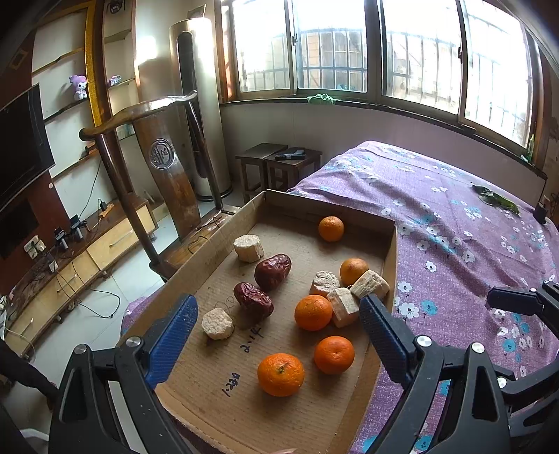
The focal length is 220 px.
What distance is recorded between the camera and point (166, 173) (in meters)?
0.626

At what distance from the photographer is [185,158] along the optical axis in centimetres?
175.6

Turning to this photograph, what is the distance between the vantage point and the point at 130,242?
1339 mm

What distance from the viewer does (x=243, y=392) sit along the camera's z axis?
0.479 feet

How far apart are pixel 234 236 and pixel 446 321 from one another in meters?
0.299

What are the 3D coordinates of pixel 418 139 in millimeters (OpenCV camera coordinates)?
(876, -604, 1045)

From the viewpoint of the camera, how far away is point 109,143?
118.4cm

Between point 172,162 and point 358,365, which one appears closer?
point 358,365

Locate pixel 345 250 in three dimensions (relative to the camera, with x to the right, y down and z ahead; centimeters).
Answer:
(8.8, 2.0, 27.7)

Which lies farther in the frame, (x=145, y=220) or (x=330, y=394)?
(x=145, y=220)

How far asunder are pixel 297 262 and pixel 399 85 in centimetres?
156.2

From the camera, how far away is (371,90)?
3.744ft

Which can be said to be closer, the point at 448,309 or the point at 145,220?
the point at 448,309

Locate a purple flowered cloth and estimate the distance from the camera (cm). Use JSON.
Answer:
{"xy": [454, 223], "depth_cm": 32.5}

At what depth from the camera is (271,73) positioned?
1541 millimetres

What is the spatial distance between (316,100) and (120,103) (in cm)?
156.9

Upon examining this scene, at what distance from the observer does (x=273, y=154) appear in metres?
1.483

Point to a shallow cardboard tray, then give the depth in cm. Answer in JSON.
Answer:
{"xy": [224, 237], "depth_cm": 27.0}

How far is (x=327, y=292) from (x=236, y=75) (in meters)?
2.170
